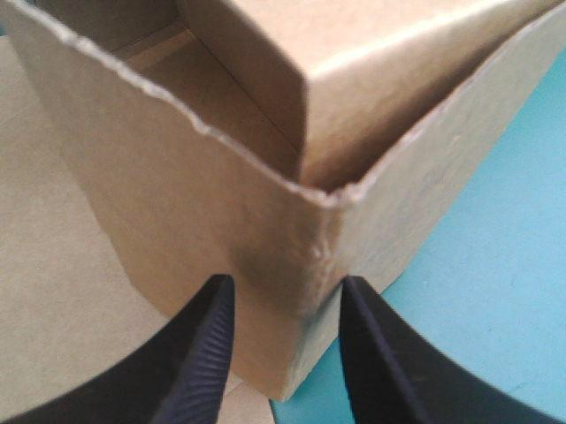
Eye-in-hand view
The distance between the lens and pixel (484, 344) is 238 mm.
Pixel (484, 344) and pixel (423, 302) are 37 mm apart.
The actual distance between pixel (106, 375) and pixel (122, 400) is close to 10 mm.
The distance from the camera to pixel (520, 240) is 259 mm.
